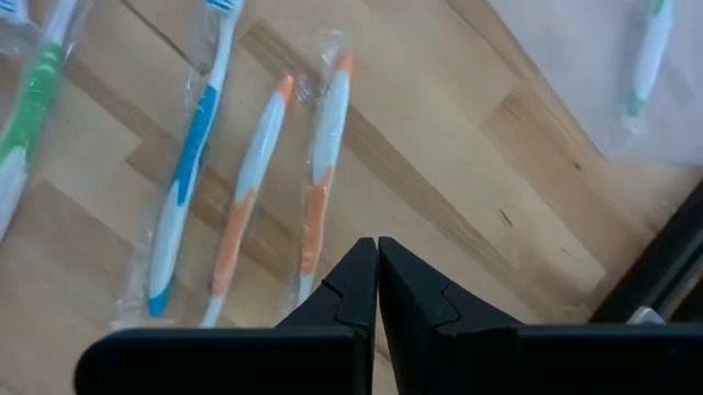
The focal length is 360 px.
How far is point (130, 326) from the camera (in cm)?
18.2
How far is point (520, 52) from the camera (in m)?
0.21
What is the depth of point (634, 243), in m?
0.24
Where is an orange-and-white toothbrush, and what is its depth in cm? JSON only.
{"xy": [333, 116], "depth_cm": 19.3}
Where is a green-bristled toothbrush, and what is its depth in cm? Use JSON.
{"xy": [42, 75], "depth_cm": 16.3}
